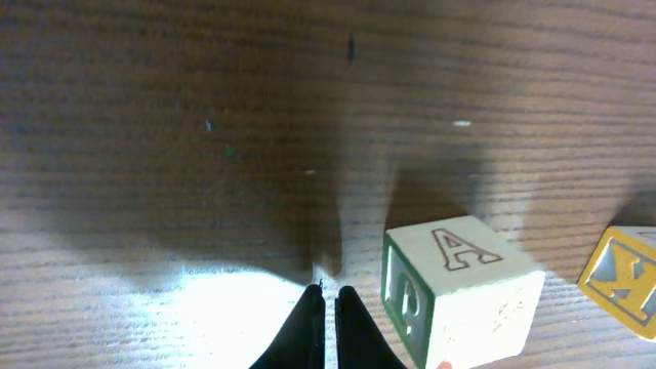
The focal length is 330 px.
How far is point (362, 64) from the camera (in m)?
0.080
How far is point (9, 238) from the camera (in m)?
0.075
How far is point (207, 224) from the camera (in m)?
0.086
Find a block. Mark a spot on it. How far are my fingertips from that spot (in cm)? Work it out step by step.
Where the fingertips would meet: at (326, 303), depth: about 9.5 cm
Block: at (463, 282), depth: about 7.9 cm
Forward = object depth - fingertip depth = 7.9 - 9.5 = -1.6 cm
Right of the fingertips: about 3.3 cm
Down from the fingertips: about -1.1 cm
Total distance = sqrt(forward^2 + right^2 + down^2) = sqrt((-1.6)^2 + 3.3^2 + (-1.1)^2) = 3.8 cm
